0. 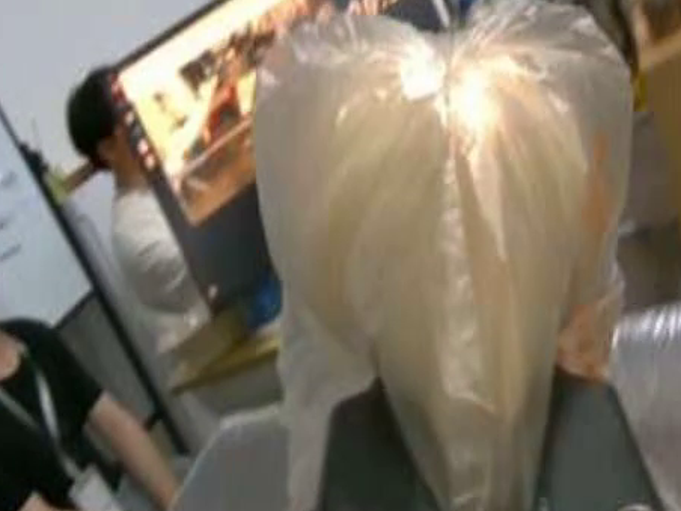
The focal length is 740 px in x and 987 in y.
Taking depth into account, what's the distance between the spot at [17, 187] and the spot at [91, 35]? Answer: Approximately 0.61 m.
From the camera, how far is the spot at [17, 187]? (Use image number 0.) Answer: Approximately 2.35 m.
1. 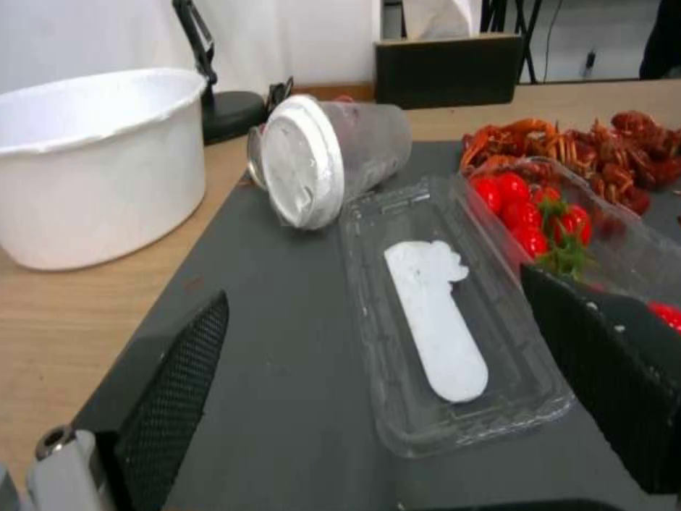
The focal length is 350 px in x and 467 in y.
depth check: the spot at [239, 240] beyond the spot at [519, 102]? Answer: No.
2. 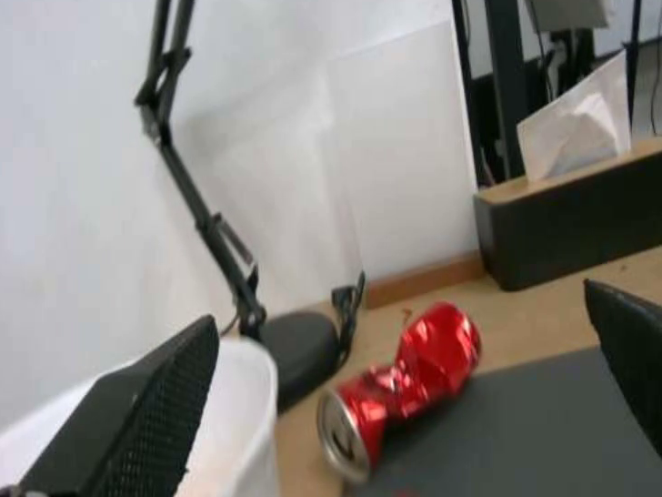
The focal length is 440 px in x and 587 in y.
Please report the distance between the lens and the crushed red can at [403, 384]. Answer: Approximately 0.31 m.
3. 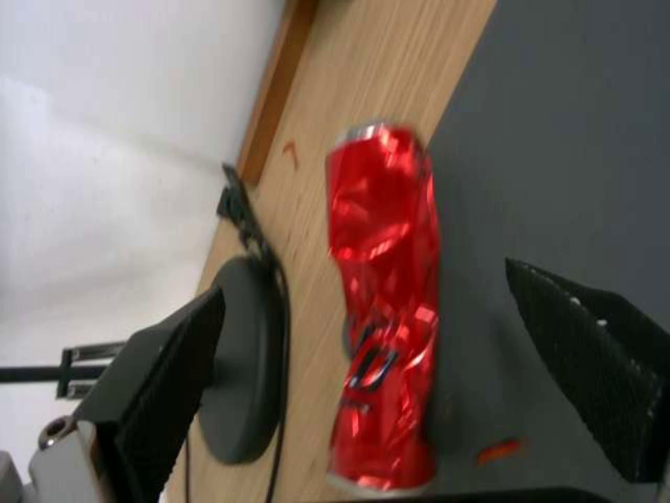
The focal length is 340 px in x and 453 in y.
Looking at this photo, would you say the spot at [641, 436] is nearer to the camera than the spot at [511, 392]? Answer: Yes.
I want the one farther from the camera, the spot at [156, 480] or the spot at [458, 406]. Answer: The spot at [458, 406].
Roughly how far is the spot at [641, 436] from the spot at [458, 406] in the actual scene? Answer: Approximately 0.15 m.
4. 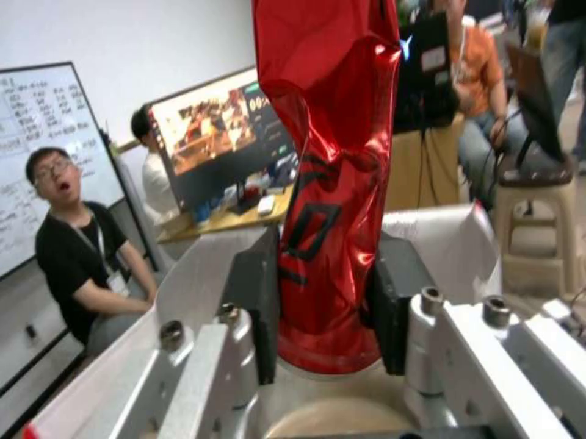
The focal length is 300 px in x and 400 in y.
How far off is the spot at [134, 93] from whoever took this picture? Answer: Approximately 2.51 m.
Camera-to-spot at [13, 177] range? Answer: Approximately 1.70 m.
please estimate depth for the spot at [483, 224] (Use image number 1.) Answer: Approximately 0.28 m.
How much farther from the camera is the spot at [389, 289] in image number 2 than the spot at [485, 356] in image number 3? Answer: 0.36 m.
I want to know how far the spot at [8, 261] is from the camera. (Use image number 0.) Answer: Approximately 2.29 m.
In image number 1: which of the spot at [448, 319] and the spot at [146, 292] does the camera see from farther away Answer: The spot at [146, 292].
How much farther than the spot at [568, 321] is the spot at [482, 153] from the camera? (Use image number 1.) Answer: Approximately 0.29 m.
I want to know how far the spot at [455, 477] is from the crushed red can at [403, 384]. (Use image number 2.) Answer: Approximately 0.06 m.
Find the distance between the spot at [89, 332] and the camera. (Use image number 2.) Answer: Approximately 0.71 m.
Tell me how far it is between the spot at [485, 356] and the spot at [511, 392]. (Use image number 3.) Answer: Approximately 0.02 m.
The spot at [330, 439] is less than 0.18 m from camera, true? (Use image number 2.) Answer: No.
